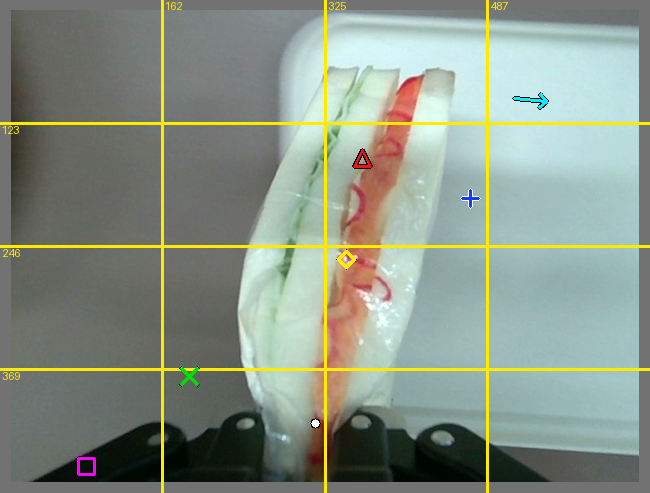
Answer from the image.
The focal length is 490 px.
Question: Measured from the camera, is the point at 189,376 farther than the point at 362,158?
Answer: yes

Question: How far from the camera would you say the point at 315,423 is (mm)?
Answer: Its depth is about 115 mm.

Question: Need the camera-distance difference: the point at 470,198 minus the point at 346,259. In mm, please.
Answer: 165 mm farther.

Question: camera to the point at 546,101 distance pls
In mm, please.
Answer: Depth: 265 mm.

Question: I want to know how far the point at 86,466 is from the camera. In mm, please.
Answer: Approximately 106 mm.

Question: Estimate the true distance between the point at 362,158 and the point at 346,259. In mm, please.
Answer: About 33 mm, straight-line.

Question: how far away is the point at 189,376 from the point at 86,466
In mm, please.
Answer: Around 256 mm, point to point.

